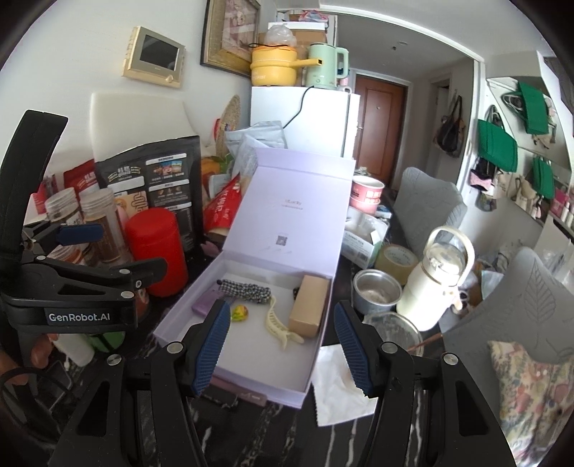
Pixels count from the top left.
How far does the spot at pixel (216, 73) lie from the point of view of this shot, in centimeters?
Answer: 67.6 centimeters.
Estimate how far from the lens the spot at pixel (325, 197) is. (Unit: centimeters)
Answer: 45.0 centimeters.
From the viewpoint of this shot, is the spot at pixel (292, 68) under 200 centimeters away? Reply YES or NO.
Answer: YES.
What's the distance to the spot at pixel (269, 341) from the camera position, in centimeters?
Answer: 32.7 centimeters.
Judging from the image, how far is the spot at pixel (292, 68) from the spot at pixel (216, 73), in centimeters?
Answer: 35.3 centimeters.
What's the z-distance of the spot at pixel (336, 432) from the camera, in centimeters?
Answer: 20.7 centimeters.
